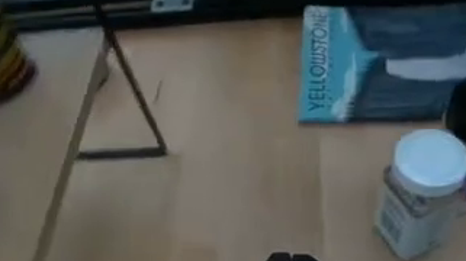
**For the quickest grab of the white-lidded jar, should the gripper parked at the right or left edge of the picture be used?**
right

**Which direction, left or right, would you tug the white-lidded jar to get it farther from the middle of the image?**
right

